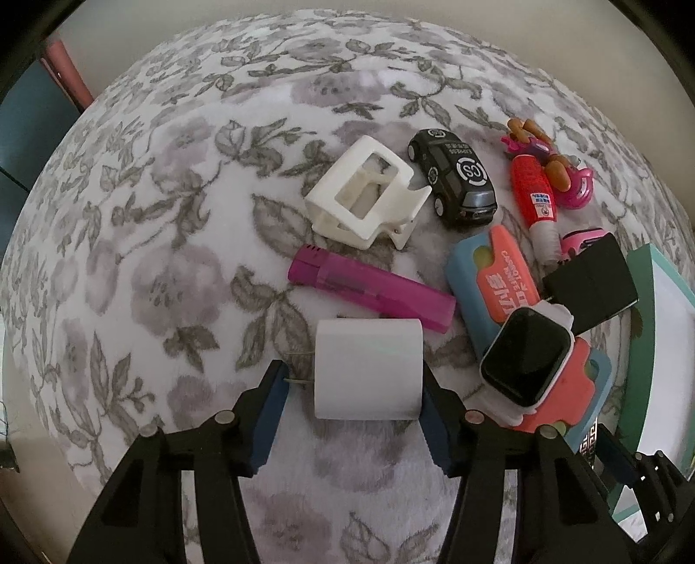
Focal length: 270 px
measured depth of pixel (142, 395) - 116 millimeters
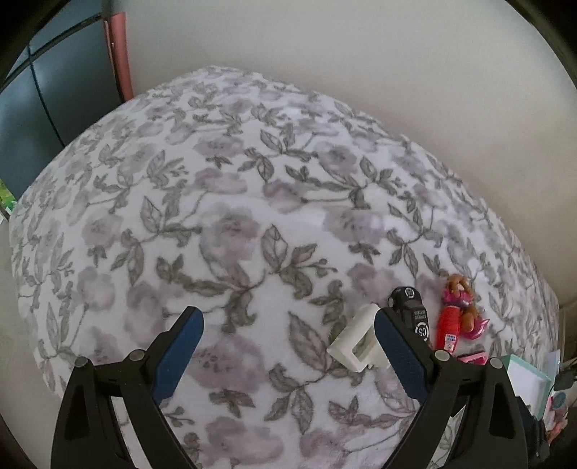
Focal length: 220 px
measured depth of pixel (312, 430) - 139 millimeters
